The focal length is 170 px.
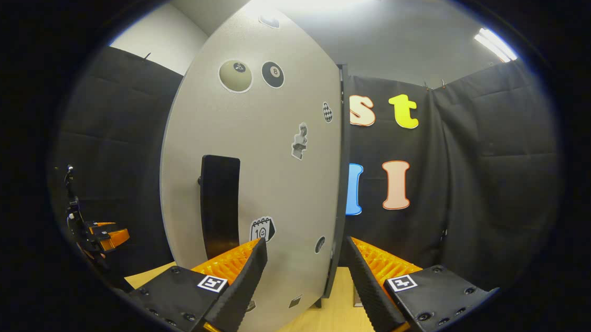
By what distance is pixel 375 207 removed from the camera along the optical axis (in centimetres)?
74.5

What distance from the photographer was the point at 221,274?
0.259ft

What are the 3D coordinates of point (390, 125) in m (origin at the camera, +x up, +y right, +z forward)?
(0.258, 0.522, 0.795)

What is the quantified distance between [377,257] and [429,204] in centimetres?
88.3

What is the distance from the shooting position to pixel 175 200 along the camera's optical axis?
0.110m

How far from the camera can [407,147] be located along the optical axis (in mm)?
756

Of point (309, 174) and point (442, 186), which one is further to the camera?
point (442, 186)

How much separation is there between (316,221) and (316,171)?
104mm

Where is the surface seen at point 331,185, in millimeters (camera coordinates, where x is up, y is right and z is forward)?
(-45, 73, 328)

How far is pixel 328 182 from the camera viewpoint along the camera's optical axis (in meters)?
0.316

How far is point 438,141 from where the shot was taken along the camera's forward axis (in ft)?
2.268

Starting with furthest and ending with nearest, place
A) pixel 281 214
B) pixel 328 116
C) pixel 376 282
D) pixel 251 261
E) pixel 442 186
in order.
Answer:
pixel 442 186
pixel 328 116
pixel 281 214
pixel 251 261
pixel 376 282

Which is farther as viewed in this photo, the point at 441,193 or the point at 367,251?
the point at 441,193

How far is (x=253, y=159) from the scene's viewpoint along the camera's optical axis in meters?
0.181

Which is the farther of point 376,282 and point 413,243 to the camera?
point 413,243

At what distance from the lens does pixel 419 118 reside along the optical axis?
0.761 m

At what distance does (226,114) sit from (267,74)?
93 millimetres

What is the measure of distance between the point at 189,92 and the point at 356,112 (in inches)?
34.61

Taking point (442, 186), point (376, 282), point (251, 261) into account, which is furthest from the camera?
point (442, 186)

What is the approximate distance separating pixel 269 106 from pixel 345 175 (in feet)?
0.777

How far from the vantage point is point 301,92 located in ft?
0.810

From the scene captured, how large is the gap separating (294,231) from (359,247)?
0.138m

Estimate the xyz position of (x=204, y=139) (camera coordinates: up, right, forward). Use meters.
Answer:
(0.028, -0.083, 0.135)
